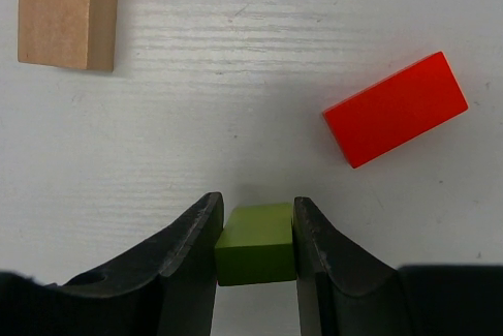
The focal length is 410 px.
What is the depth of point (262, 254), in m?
0.12
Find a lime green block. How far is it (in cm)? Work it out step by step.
Location: (255, 243)
Edges: (215, 247), (292, 241)
Size in pixels = sqrt((292 - 215)^2 + (247 - 241)^2) = 77 px
Real size: about 2.4 cm
Distance = focal length * real size / size in pixels = 410 * 2.4 / 77 = 12.8 cm
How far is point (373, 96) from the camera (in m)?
0.15
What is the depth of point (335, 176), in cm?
17.0
